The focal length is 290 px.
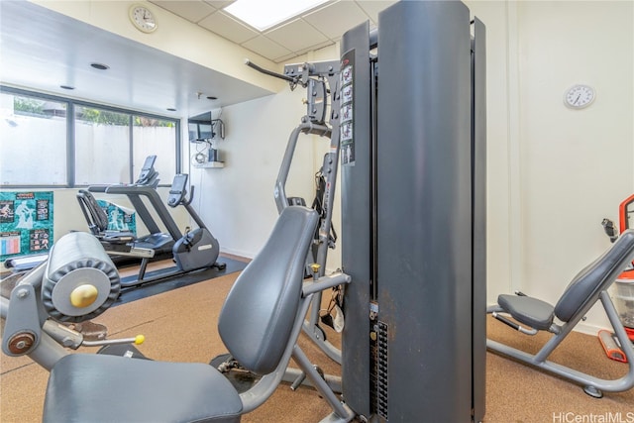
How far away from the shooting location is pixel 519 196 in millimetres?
2434

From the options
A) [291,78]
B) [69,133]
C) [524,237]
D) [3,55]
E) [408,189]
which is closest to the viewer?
[408,189]

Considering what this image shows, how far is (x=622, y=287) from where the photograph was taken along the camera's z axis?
1.97 m

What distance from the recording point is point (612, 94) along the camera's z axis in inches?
81.8

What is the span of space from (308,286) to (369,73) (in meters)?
0.90

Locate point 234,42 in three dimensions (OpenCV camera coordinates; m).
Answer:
(-1.00, -2.04, 3.52)

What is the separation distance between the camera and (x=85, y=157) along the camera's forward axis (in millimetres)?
4617

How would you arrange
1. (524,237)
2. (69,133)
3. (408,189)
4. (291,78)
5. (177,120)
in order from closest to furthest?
(408,189), (291,78), (524,237), (69,133), (177,120)

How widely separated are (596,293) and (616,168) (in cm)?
117

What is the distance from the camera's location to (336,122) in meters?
1.75

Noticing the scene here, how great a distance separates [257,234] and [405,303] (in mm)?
3761

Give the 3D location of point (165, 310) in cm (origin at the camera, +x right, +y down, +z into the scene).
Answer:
(-141, 92, 272)

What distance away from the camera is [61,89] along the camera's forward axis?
4141 millimetres

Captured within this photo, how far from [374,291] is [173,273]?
322cm

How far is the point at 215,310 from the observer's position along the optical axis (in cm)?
271

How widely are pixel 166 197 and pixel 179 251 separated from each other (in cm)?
209

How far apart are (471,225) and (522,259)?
1775 mm

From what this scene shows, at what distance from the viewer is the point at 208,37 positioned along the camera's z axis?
327 centimetres

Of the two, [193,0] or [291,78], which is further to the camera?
[193,0]

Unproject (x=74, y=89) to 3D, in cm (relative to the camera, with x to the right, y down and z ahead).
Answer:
(-342, -172, 412)

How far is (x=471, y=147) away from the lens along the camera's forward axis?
3.70 feet

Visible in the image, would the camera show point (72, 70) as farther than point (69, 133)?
No

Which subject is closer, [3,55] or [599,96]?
[599,96]
